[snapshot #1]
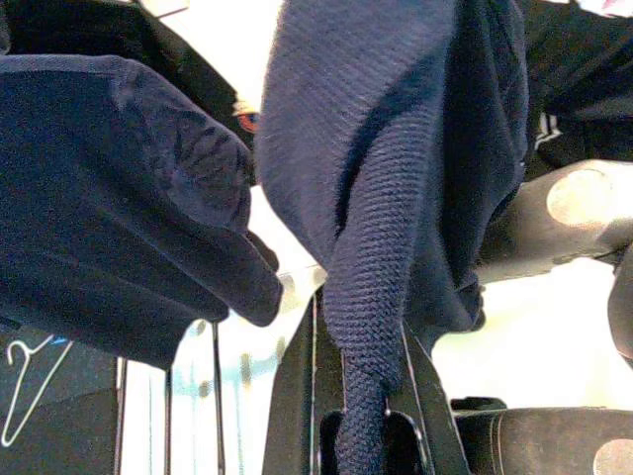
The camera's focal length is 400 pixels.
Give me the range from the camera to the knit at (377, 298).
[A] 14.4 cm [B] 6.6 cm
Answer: B
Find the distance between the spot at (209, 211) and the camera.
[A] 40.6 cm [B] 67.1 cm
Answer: A
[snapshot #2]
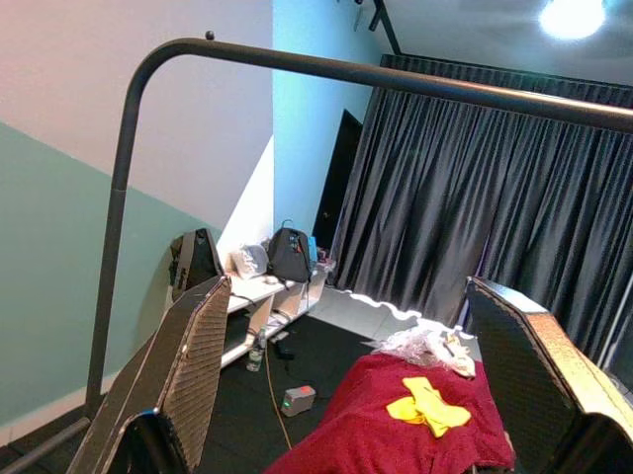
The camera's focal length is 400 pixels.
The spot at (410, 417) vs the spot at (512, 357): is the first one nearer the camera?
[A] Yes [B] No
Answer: B
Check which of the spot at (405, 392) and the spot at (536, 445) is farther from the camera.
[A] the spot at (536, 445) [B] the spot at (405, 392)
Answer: B
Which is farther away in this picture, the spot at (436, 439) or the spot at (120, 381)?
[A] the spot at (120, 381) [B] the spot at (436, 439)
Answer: B
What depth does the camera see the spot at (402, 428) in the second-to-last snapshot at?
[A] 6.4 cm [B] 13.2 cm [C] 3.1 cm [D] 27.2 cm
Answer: A
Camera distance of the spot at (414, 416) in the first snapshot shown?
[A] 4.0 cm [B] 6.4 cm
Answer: B
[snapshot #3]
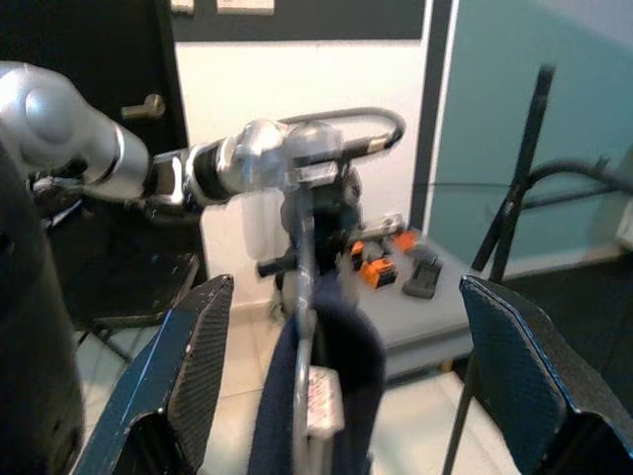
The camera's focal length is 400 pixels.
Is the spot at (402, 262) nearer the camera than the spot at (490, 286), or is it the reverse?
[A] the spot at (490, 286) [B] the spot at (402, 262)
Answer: A
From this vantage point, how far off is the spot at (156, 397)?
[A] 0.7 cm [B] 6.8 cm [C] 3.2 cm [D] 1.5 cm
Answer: B
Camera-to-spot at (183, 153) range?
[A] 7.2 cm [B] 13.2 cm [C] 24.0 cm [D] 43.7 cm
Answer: D
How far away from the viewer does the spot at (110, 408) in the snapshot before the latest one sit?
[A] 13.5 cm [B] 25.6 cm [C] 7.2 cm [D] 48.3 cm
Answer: C
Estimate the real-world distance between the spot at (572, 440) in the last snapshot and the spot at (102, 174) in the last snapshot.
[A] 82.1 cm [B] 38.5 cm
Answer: B
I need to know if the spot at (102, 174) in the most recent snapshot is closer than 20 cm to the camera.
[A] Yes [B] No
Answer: B
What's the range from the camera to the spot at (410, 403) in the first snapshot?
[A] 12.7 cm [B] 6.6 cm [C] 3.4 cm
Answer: B
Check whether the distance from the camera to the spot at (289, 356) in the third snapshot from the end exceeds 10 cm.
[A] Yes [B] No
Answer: B
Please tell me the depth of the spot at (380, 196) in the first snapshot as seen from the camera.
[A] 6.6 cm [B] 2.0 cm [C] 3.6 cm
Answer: A
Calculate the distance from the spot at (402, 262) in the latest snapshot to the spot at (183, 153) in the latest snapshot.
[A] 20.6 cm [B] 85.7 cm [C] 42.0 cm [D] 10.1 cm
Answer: B
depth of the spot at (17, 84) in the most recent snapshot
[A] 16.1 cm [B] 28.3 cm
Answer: B
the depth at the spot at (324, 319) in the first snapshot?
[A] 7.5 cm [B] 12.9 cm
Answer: A
